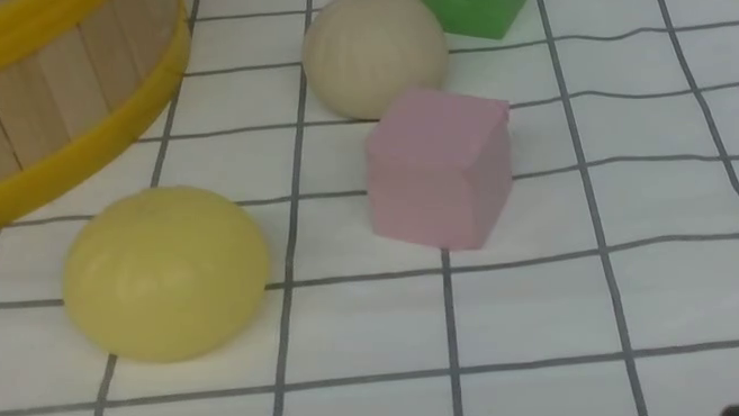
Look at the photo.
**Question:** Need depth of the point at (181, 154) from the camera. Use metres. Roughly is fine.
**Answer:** 0.36

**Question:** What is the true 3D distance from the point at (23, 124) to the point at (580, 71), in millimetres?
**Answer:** 189

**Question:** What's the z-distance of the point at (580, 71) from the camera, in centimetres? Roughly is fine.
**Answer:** 37

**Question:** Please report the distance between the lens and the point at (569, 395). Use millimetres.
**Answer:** 259

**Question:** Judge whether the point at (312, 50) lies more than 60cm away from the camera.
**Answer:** no

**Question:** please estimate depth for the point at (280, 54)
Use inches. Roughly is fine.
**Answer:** 16

